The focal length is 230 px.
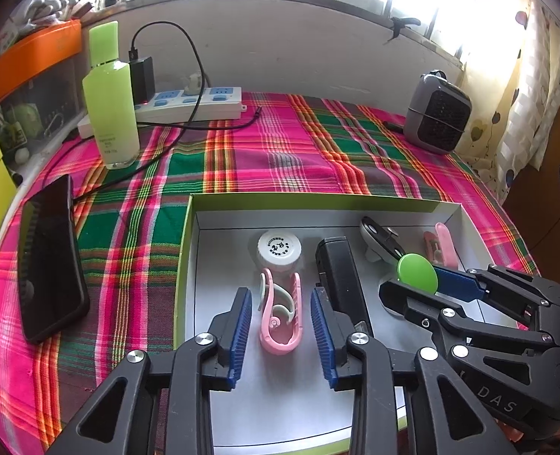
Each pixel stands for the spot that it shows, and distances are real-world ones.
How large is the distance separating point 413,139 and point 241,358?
1.291 feet

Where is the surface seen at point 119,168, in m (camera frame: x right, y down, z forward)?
(-0.168, -0.063, 0.197)

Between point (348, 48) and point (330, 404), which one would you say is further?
point (348, 48)

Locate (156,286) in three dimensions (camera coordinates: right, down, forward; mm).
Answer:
(-79, 37, 130)

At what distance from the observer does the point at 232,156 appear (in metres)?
0.22

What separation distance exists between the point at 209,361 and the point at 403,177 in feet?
0.88

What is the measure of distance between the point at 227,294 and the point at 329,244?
6.9cm

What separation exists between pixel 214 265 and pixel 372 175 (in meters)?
0.18

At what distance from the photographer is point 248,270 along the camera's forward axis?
5.77 inches

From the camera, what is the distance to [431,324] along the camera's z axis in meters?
0.09

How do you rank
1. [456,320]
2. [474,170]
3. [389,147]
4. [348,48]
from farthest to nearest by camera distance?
1. [474,170]
2. [348,48]
3. [389,147]
4. [456,320]

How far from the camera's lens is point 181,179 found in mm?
195

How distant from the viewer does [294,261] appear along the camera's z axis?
135 millimetres

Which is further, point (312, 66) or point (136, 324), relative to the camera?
point (312, 66)

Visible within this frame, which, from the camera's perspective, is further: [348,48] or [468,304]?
[348,48]

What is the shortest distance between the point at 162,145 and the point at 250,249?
6.78 inches

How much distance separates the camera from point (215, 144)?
0.24 meters

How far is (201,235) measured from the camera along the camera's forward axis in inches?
6.20

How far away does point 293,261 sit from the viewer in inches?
5.29

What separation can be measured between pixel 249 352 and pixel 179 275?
57 mm

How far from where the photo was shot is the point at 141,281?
0.427 feet

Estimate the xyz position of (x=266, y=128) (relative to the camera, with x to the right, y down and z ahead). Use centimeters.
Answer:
(-1.8, -12.6, 27.6)

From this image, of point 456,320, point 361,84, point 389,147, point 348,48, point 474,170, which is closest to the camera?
point 456,320
